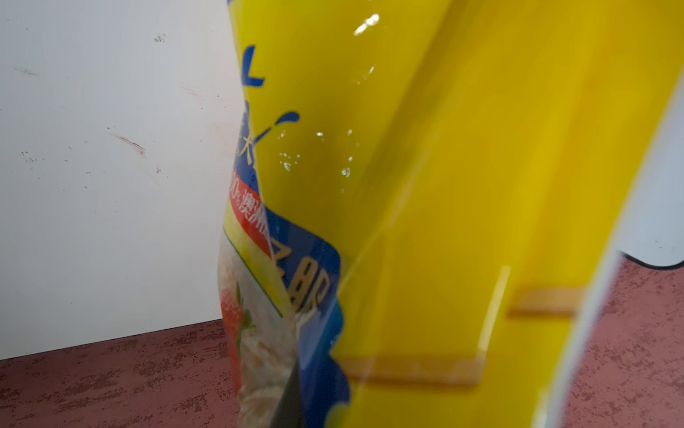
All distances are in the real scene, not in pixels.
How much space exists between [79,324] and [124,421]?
0.556 feet

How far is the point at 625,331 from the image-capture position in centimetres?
42.0

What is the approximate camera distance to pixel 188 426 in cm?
46.5

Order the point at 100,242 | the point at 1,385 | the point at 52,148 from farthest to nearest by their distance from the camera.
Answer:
the point at 1,385 → the point at 100,242 → the point at 52,148

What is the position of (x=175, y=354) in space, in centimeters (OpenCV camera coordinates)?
(-32.4, 25.4, 52.7)

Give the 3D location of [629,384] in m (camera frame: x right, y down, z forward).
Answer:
(0.405, 0.224, 0.416)

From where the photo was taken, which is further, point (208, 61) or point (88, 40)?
point (208, 61)

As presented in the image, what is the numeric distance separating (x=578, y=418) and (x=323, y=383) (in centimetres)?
58.9

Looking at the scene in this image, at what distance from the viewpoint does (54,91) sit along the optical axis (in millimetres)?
204

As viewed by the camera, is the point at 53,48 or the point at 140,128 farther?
the point at 140,128

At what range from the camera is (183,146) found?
283 millimetres

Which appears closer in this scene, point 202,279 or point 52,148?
point 52,148

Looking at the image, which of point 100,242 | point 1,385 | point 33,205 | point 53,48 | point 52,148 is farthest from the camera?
point 1,385

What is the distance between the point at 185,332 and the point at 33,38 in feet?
1.720

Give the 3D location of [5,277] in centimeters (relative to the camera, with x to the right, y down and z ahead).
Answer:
(-36.1, 6.3, 28.0)

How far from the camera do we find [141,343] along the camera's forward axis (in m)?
0.508

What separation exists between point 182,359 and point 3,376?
239mm

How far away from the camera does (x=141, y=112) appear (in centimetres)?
24.4

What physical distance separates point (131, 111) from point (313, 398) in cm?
28.0

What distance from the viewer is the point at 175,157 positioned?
11.27 inches

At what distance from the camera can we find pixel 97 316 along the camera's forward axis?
382 mm

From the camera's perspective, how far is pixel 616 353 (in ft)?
1.394

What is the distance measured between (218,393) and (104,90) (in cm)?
51.5
